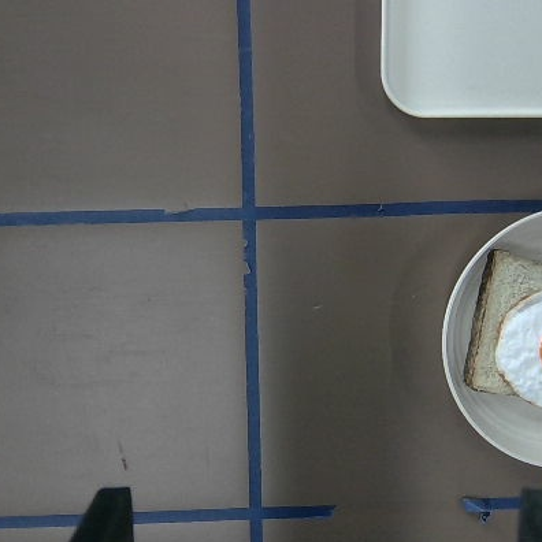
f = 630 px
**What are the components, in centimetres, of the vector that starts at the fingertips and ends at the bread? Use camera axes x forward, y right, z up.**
(31.1, 16.6, 5.7)

